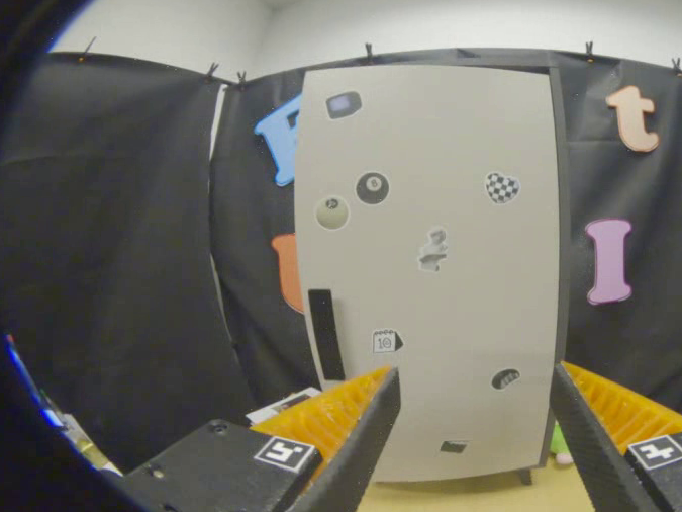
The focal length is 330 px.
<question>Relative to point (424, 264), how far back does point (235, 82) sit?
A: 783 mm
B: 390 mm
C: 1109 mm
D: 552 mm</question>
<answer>A</answer>
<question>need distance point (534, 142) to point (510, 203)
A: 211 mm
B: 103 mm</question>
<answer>B</answer>
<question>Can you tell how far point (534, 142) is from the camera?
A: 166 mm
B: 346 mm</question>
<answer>B</answer>
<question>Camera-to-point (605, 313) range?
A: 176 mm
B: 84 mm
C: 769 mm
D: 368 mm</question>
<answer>C</answer>
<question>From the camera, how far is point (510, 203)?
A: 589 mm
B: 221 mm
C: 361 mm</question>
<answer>C</answer>
